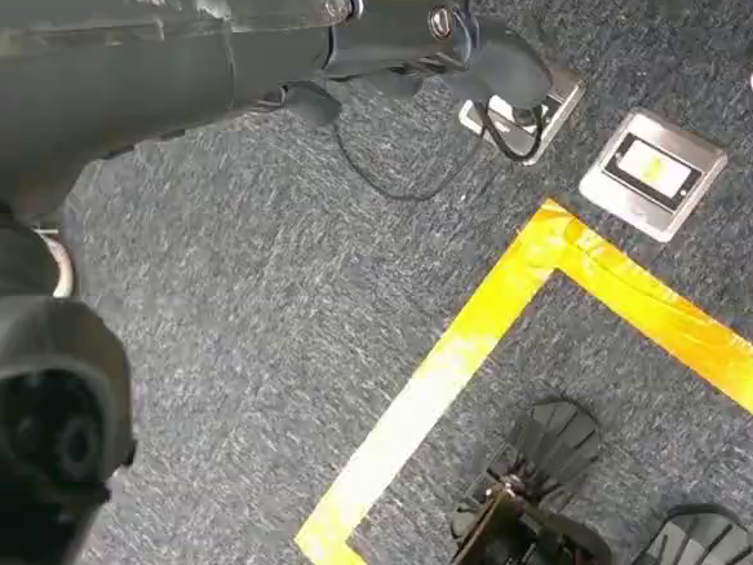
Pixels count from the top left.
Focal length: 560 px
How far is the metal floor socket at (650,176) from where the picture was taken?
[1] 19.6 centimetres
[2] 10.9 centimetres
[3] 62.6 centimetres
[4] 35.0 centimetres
[3]
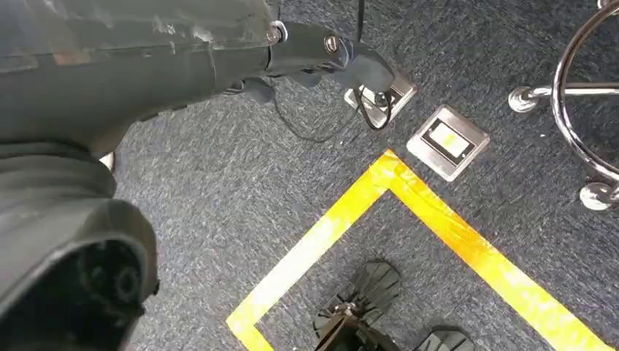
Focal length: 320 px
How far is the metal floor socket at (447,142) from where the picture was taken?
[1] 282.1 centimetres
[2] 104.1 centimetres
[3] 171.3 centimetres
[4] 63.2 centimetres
[4]
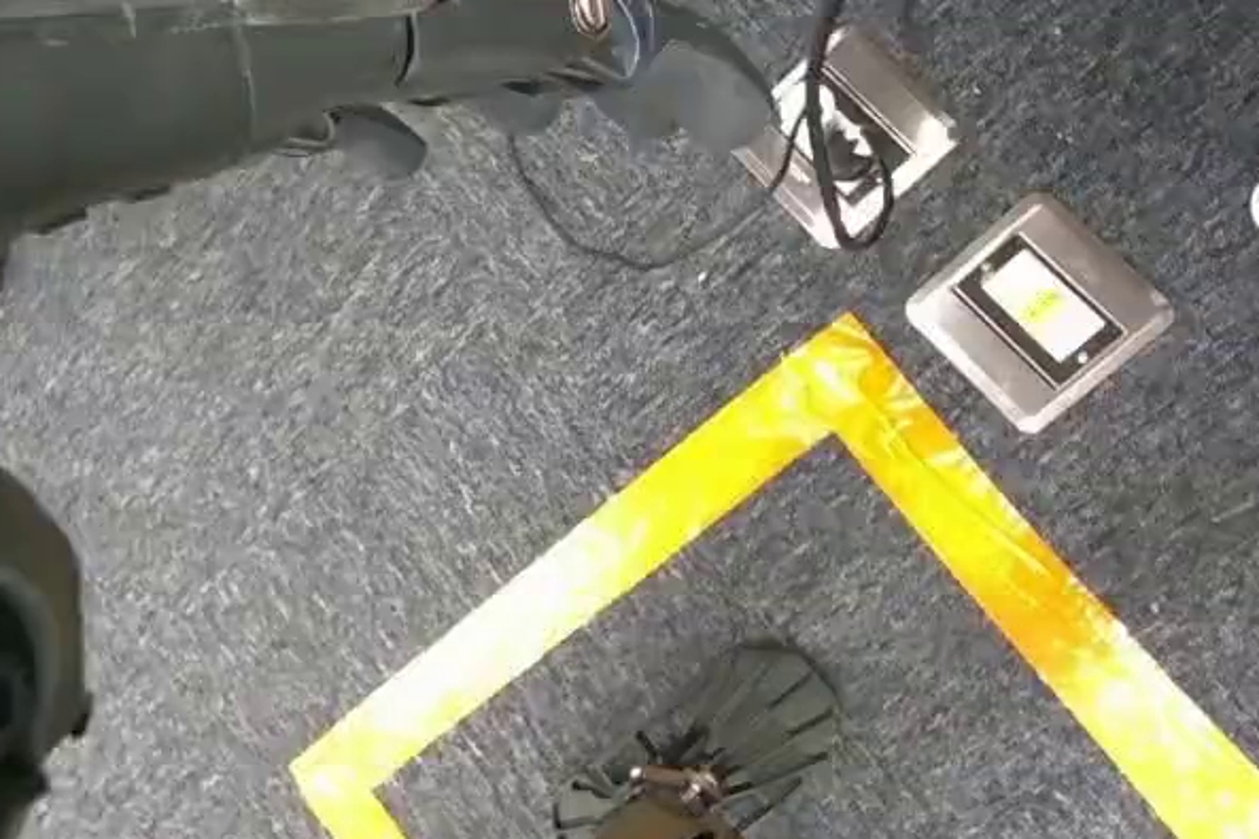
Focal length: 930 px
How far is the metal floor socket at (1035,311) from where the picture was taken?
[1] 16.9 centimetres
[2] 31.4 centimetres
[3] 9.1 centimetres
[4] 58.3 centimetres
[4]
